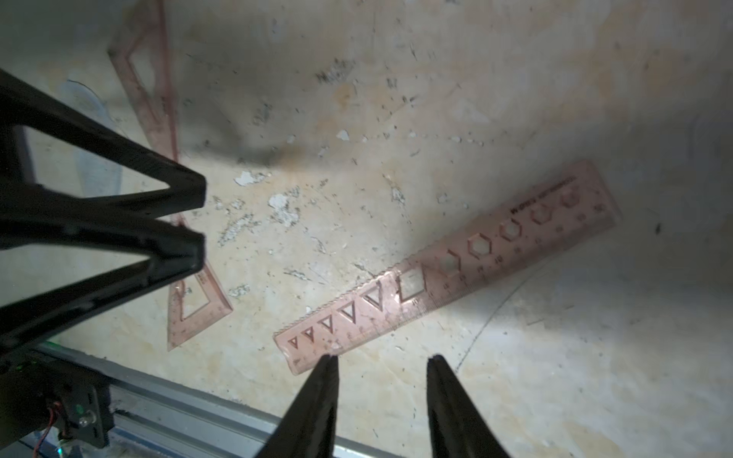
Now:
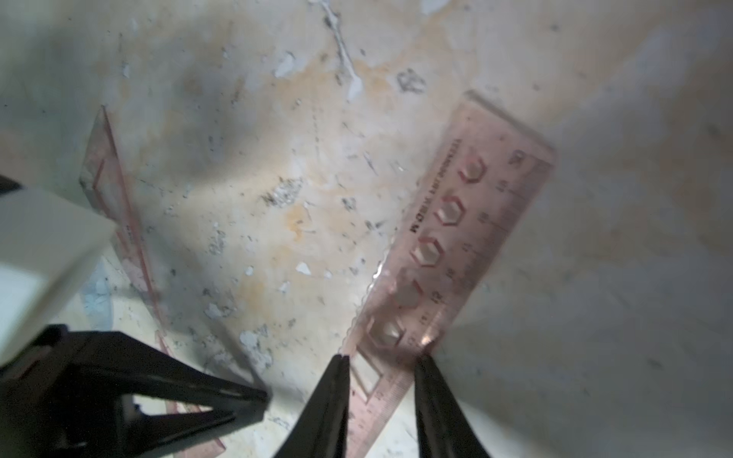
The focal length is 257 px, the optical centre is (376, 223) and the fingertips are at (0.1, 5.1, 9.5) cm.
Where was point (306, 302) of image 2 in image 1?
[340, 164]
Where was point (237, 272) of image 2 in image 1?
[278, 141]
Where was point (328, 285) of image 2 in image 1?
[363, 149]
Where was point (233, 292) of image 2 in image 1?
[270, 159]
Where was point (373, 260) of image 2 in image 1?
[404, 127]
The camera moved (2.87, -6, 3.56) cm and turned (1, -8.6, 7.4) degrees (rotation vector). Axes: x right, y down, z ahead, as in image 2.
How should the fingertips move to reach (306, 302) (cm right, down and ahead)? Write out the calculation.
Match in image 1: (340, 164)
Lens distortion: small
Corrected for the turn = (340, 164) rotated by (-1, 8.6, -7.4) degrees = (372, 172)
Parallax in y = 172 - 302 = -130 px
Pixels from centre = 172 - 223 = -51 px
Depth = (focal length * move down - pixels from centre * move ahead) / parallax = (257 * (-6) - (-51) * 3.56) / (-130) = (-1542 - (-181.56)) / (-130) = -1360.44 / (-130) = 10.5 cm
Right of the camera: about -2.9 cm
Down from the camera: about 3.0 cm
From the fingertips = (right, down, depth) - fingertips = (-2.9, 3.0, 10.5) - (0.1, 5.1, 9.5) = (-3.0, -2.1, 1.0) cm
Between the fingers? no
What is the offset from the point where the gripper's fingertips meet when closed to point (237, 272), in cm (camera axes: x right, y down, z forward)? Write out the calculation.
Match in image 1: (278, 141)
Lens distortion: small
Corrected for the turn = (278, 141) rotated by (-1, 8.6, -7.4) degrees = (312, 160)
Parallax in y = 160 - 272 = -112 px
Pixels from centre = 160 - 223 = -63 px
Depth = (focal length * move down - pixels from centre * move ahead) / parallax = (257 * (-6) - (-63) * 3.56) / (-112) = (-1542 - (-224.28)) / (-112) = -1317.72 / (-112) = 11.8 cm
Right of the camera: about -6.4 cm
Down from the camera: about 2.1 cm
From the fingertips = (right, down, depth) - fingertips = (-6.4, 2.1, 11.8) - (0.1, 5.1, 9.5) = (-6.5, -3.0, 2.3) cm
Between the fingers? no
